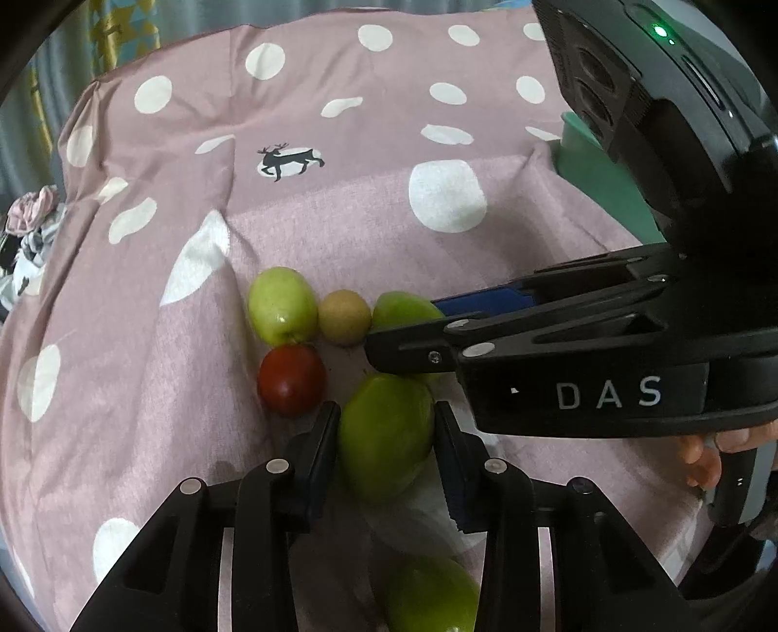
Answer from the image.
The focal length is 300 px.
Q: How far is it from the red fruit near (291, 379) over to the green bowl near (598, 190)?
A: 28.9cm
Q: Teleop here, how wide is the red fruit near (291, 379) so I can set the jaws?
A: 3.0cm
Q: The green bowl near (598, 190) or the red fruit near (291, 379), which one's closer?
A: The red fruit
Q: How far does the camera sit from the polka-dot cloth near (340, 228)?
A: 18.4cm
